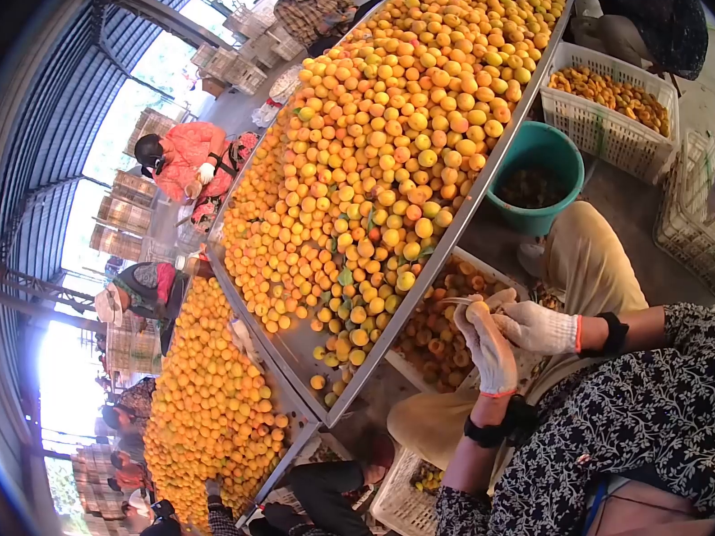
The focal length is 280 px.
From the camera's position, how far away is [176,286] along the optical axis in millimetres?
1370

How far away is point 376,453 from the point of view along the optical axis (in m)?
0.887

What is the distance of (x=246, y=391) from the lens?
0.770 metres

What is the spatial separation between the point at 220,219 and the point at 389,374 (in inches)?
38.80

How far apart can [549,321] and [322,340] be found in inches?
21.56

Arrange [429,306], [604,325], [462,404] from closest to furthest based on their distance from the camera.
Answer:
1. [604,325]
2. [462,404]
3. [429,306]

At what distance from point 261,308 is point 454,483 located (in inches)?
26.06

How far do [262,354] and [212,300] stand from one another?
399 millimetres

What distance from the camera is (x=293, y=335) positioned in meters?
0.749

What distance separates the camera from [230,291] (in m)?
0.886

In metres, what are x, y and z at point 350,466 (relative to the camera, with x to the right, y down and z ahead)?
(-0.035, 0.608, 0.693)

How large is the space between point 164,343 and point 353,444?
1.251 metres

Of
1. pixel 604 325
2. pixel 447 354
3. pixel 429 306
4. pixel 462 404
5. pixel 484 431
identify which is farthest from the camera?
pixel 429 306

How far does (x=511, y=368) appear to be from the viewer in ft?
0.962

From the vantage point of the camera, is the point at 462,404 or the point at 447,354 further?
the point at 447,354

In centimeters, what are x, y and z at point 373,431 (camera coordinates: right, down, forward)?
(5.3, 63.8, 95.0)

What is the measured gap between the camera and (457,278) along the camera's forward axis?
2.243 feet

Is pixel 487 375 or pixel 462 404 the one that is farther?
pixel 462 404

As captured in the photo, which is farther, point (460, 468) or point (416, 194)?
point (416, 194)

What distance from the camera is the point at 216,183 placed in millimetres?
1286

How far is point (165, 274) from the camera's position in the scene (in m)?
1.235

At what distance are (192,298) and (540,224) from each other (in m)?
1.452

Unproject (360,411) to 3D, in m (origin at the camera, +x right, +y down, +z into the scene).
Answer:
(0.002, 0.571, 0.999)
